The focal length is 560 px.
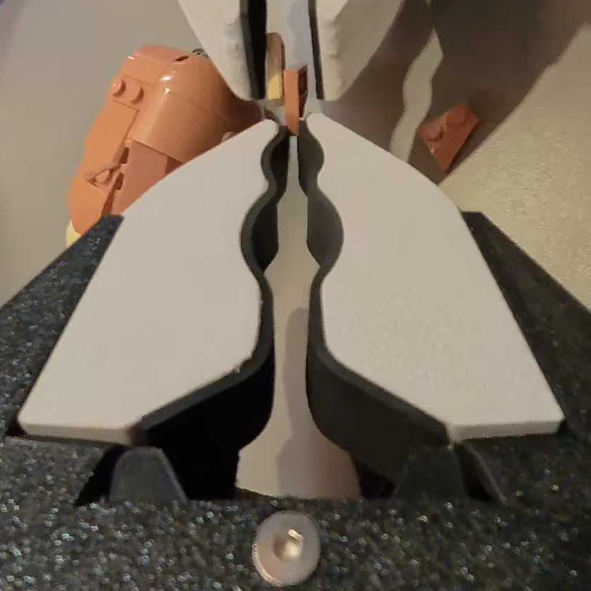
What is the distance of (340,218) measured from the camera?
0.094m

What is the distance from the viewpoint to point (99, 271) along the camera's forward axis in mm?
86

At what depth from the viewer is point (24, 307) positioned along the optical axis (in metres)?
0.081

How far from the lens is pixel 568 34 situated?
14.4 cm

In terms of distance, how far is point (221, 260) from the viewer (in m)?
0.087

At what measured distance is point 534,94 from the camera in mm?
148

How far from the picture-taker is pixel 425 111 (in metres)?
0.162
